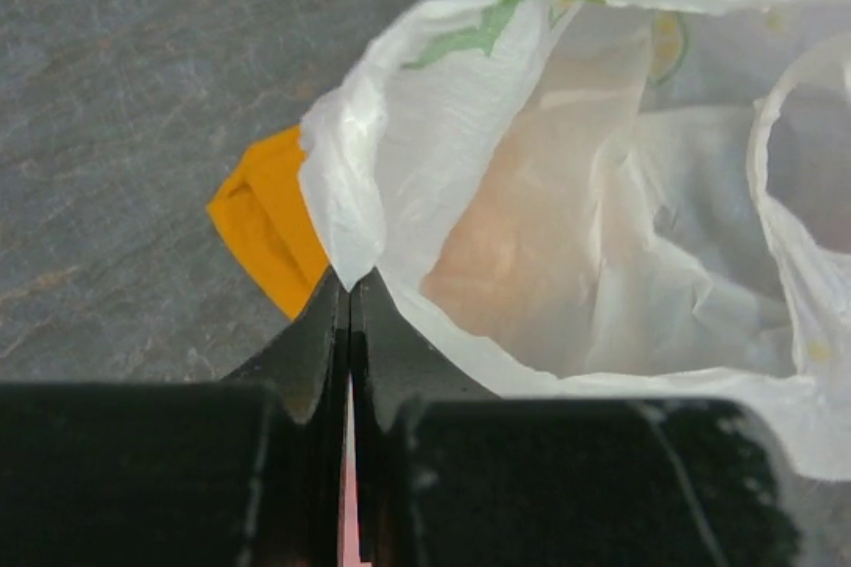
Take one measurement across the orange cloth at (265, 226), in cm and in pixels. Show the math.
Physical size ≈ 12.9 cm
Edges: (249, 149), (283, 310)
Size in pixels = sqrt((283 - 249)^2 + (310 - 149)^2) = 165 px
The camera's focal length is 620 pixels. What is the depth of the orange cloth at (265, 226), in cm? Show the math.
Distance = focal length * physical size / size in pixels = 620 * 12.9 / 165 = 48.5 cm
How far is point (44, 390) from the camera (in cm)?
3.5
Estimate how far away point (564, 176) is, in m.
0.364
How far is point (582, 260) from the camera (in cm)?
36.8
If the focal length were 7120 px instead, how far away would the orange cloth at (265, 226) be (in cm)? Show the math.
Distance = focal length * physical size / size in pixels = 7120 * 12.9 / 165 = 556.7 cm
